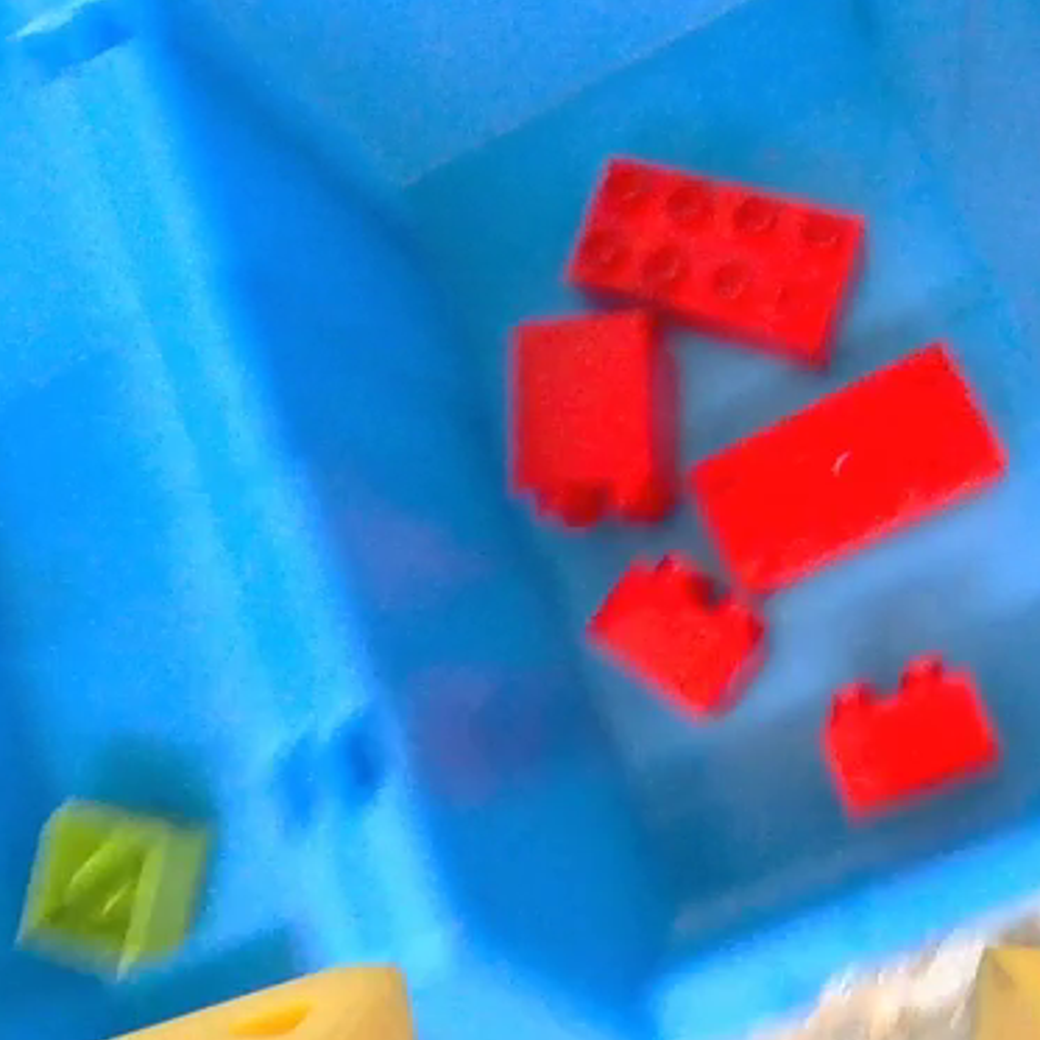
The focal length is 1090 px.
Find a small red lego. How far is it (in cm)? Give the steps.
Location: (751, 266)
Opposite edges: (589, 216), (845, 293)
Apparent size = √((845 - 589)² + (293 - 216)²) = 267 px
True size ≈ 6.4 cm
Distance = focal length · true size / apparent size = 1090 · 6.4 / 267 = 26.1 cm
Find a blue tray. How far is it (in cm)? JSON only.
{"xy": [177, 218], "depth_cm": 17.6}
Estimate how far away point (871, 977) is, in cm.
24.7
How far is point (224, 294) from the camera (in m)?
0.17
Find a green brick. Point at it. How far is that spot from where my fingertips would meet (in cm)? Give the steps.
Where the fingertips would meet: pixel (691, 1007), depth ≈ 9.3 cm
Green brick: pixel (121, 874), depth ≈ 26.9 cm
Forward = object depth - fingertip depth = 26.9 - 9.3 = 17.6 cm
Right of the fingertips ≈ -14.0 cm
Down from the fingertips ≈ 3.4 cm
Distance = √(forward² + right² + down²) = √(17.6² + (-14.0)² + 3.4²) = 22.7 cm
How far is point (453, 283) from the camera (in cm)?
28.3
